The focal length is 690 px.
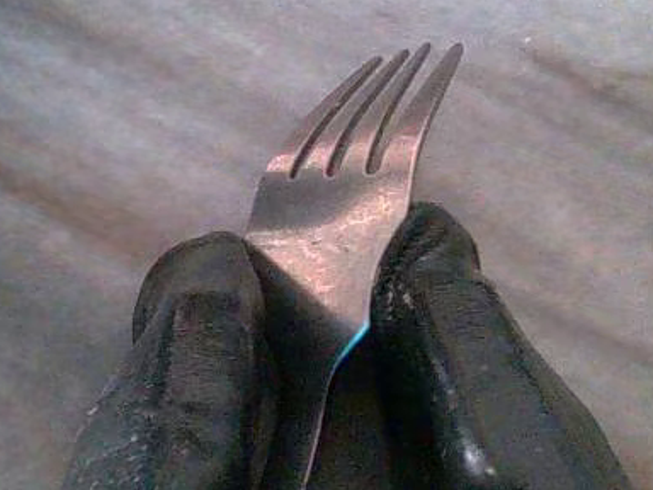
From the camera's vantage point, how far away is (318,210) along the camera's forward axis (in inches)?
4.23

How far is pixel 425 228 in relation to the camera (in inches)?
4.01

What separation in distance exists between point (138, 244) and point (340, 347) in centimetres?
3.5

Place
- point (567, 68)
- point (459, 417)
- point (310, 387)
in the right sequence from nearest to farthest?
point (459, 417) → point (310, 387) → point (567, 68)

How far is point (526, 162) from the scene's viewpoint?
0.118 metres

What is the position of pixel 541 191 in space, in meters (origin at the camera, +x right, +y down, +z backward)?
(0.035, -0.009, -0.116)

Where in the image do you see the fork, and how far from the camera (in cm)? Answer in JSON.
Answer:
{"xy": [356, 165], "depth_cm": 11.3}

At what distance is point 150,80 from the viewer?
0.119m

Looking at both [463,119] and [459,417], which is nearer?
[459,417]

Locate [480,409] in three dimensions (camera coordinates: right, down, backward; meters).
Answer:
(0.014, 0.015, -0.063)

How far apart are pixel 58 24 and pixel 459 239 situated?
0.084m

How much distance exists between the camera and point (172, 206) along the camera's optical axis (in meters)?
0.105

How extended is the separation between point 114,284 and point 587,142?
8.4cm

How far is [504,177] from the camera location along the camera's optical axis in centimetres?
11.6

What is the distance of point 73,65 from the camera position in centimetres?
11.9

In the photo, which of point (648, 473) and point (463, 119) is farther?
point (463, 119)

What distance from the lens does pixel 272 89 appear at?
0.120m

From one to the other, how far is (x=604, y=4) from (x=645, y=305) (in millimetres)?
69
